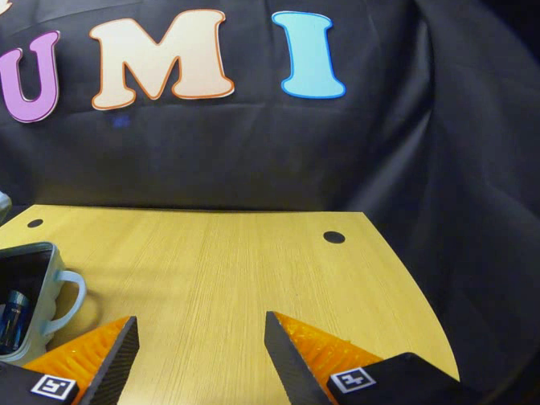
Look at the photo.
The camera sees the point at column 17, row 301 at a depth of 9.9 inches.
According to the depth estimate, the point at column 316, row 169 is 28.2 inches from the camera.
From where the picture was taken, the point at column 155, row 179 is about 25.8 inches away.
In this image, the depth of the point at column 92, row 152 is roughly 22.9 inches.
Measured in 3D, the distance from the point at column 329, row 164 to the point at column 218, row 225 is 14.4 inches.
